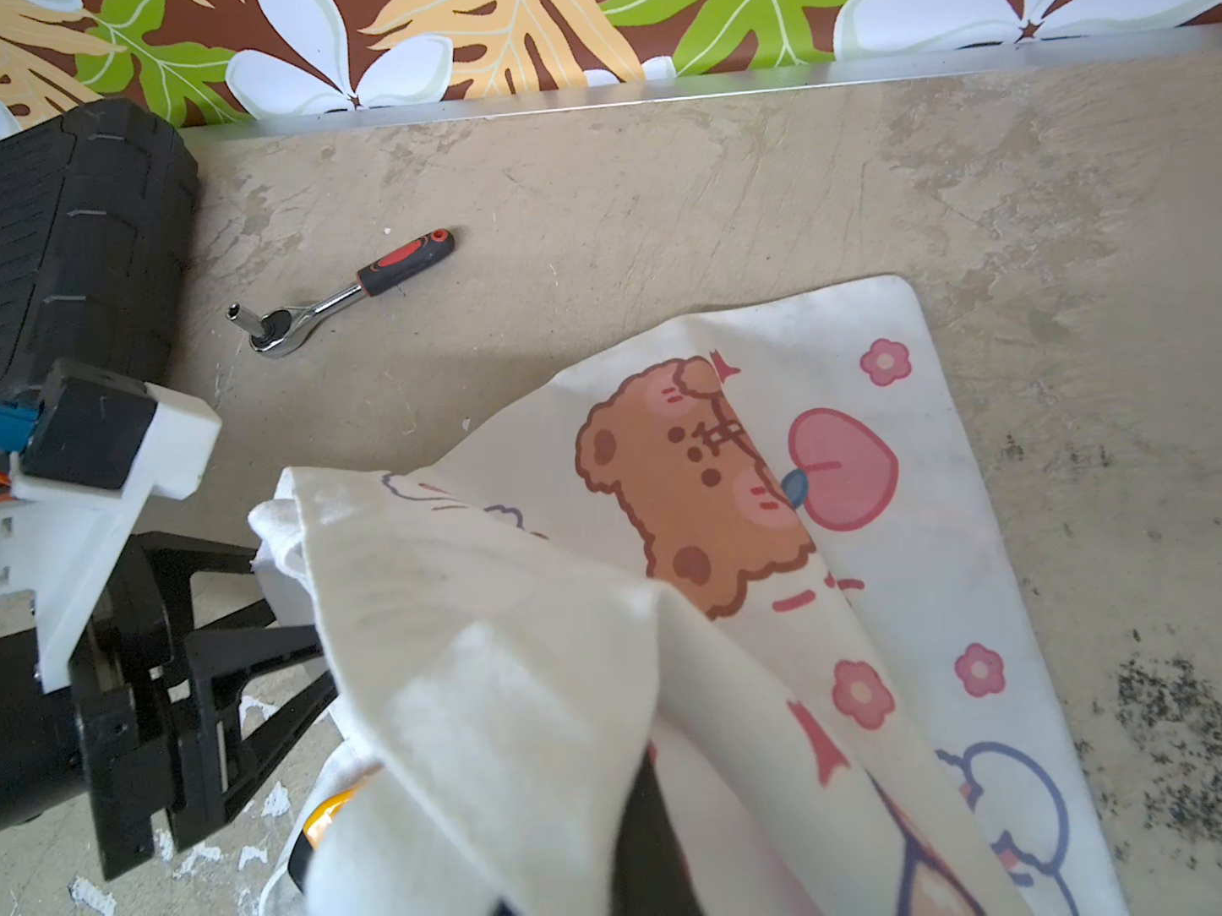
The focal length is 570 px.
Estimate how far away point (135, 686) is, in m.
0.20
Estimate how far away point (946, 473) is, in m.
0.27
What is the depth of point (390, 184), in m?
0.43
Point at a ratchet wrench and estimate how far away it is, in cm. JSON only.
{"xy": [345, 297], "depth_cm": 38.4}
